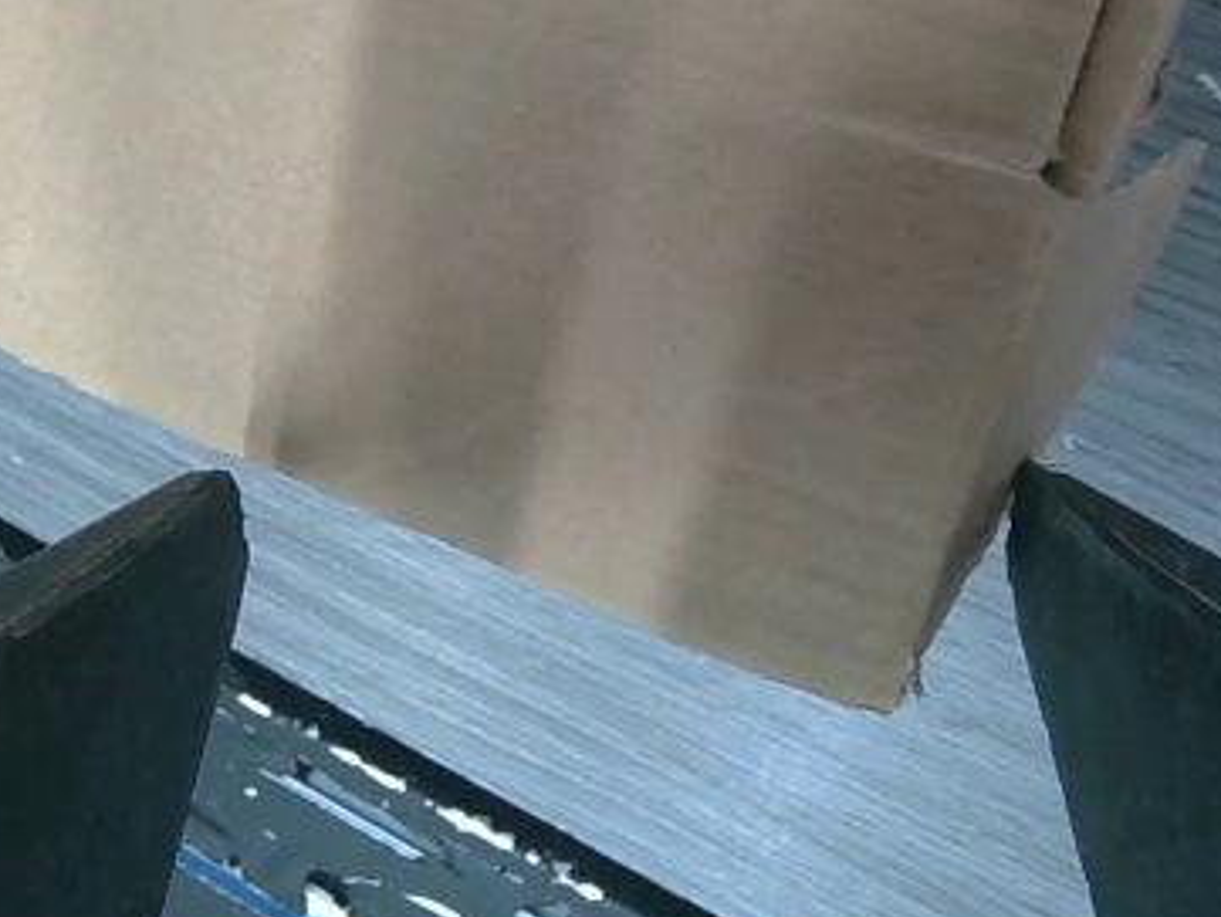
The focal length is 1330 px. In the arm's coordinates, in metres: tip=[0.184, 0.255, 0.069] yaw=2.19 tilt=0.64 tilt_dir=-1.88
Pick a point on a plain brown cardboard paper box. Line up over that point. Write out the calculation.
Plain brown cardboard paper box: pixel (502, 11)
Where the gripper would land: (611, 492)
Error right in the picture ≈ -0.005 m
Error up in the picture ≈ 0.054 m
Picture right, in the arm's axes = (cos(yaw), sin(yaw)) = (cos(2.19), sin(2.19)) = (-0.580, 0.814)
Picture up, in the arm's axes = (-sin(yaw), cos(yaw)) = (-0.814, -0.580)
Move = error right * picture right + error up * picture up = -0.005 * (-0.580, 0.814) + 0.054 * (-0.814, -0.580) = (-0.041, -0.035) m
Target = tip + move = (0.184, 0.255) + (-0.041, -0.035) = (0.143, 0.220) m
Length of the move = sqrt((-0.041)^2 + (-0.035)^2) = 0.054 m
Already lined up (within 0.02 m)? 0.054 >= 0.02, so no
